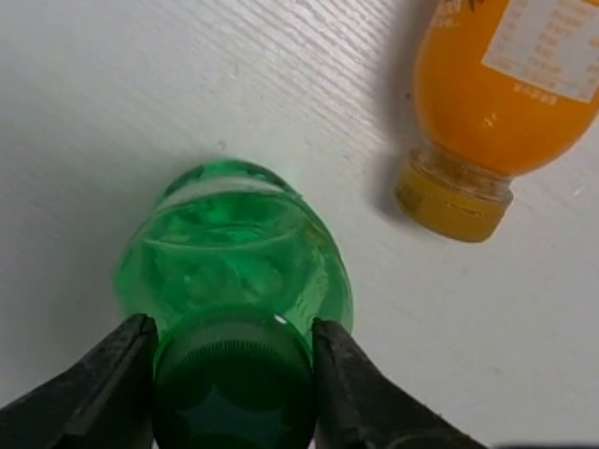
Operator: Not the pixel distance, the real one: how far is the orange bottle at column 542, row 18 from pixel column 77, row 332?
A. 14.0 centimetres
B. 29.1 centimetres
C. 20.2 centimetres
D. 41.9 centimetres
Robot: C
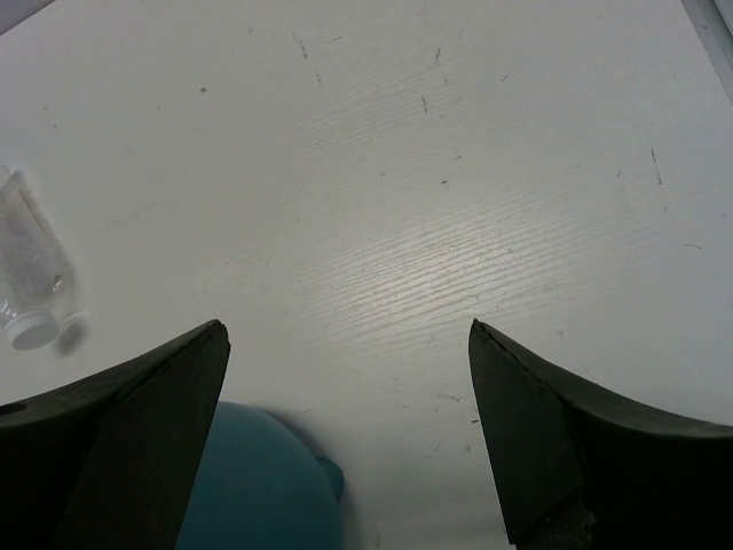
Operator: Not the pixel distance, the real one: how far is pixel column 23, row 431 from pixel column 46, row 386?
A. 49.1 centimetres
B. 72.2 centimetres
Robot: A
